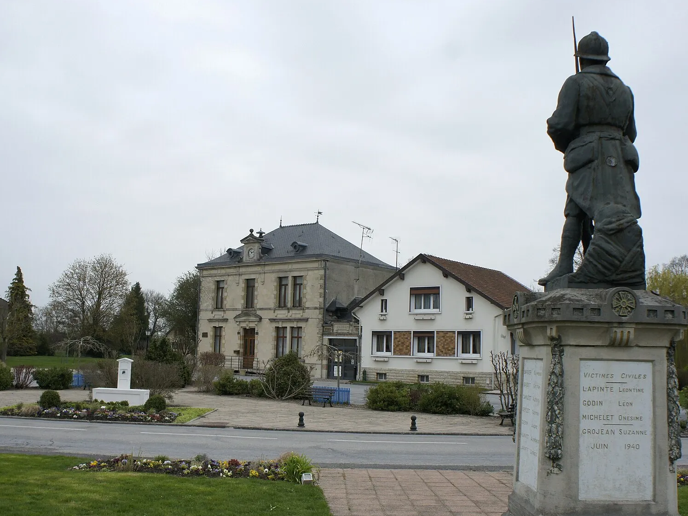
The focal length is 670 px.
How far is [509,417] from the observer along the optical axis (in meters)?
20.6

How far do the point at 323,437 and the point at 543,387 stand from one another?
1101 cm

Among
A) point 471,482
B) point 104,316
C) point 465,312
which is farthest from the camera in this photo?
point 104,316

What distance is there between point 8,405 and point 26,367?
8.33 m

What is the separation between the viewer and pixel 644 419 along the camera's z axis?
19.5 feet

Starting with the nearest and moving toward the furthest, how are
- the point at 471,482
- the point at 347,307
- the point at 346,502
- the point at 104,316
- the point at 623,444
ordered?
the point at 623,444 < the point at 346,502 < the point at 471,482 < the point at 347,307 < the point at 104,316

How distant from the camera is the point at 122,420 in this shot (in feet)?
62.2

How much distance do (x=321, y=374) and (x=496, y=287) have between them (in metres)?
13.0

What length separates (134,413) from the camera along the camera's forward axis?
19.3m

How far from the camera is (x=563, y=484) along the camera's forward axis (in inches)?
227

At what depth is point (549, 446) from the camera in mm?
5789

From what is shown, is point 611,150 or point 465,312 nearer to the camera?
point 611,150

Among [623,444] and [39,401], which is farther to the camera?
[39,401]

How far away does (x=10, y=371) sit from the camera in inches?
1132

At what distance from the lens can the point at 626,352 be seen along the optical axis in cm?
595

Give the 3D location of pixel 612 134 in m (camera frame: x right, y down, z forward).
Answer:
(2.62, -1.20, 6.61)

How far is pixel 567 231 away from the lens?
6872mm

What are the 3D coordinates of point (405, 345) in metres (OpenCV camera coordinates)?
(3.51, 5.06, 38.72)

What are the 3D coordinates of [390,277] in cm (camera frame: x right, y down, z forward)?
(271, 112, 3894)

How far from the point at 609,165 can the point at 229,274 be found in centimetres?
4580

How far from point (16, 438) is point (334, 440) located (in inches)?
276

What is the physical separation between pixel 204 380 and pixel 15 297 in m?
37.9

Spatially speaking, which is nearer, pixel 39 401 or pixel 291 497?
pixel 291 497
